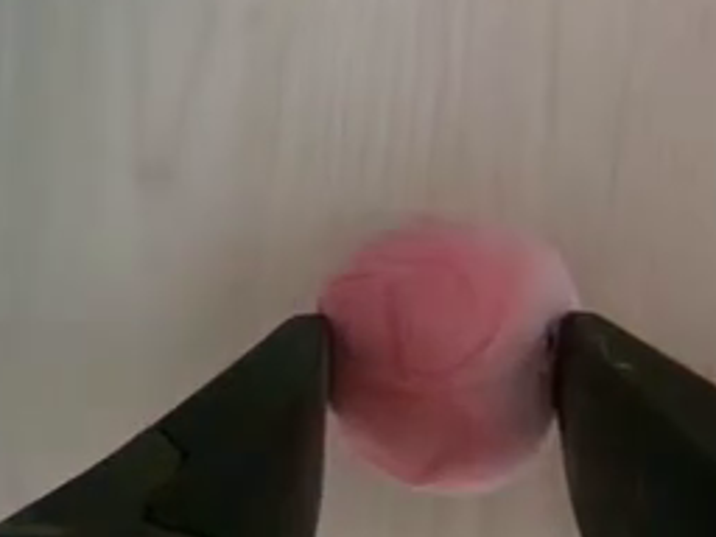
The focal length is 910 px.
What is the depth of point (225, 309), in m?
0.11
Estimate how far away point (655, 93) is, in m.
0.11
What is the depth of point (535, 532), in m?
0.11
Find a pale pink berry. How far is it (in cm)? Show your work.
Position in the image: (434, 356)
Edge pixels: (405, 483), (467, 225)
Size in the image = sqrt((467 - 405)^2 + (483 - 225)^2) = 265 px
Actual size ≈ 3.2 cm
Distance = focal length * actual size / size in the image = 910 * 3.2 / 265 = 11.0 cm
